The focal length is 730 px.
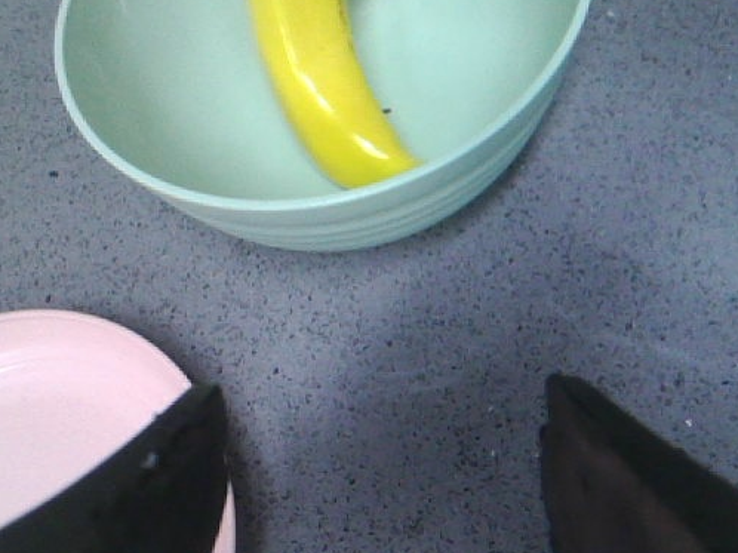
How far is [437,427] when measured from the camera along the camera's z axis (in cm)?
27.8

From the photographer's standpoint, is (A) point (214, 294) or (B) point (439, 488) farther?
(A) point (214, 294)

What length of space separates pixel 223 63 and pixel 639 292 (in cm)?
21.0

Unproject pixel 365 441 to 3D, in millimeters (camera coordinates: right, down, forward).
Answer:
(-1, 63, 280)

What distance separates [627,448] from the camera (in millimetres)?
90

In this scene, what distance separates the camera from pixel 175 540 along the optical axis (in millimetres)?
89

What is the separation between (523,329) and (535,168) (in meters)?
0.08

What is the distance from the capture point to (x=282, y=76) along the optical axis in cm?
30.1

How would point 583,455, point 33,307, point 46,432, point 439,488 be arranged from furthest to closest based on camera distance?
point 33,307
point 46,432
point 439,488
point 583,455

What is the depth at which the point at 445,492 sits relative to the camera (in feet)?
0.87

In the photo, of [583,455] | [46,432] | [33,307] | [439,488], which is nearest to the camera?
[583,455]

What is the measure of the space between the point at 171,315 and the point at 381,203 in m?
0.13

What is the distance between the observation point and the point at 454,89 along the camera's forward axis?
13.00 inches

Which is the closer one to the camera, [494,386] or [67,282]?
[494,386]

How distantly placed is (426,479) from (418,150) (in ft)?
0.47

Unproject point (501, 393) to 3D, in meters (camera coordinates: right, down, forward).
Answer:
(0.051, 0.045, 0.280)

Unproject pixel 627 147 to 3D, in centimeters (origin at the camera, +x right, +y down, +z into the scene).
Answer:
(11.4, -5.7, 32.0)

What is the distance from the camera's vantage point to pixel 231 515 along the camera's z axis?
25.3cm

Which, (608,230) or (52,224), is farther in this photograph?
(52,224)

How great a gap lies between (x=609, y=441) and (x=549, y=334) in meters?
0.20

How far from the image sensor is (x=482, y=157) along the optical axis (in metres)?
0.24

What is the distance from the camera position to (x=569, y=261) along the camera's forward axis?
0.981ft

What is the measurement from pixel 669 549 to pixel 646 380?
0.710 ft
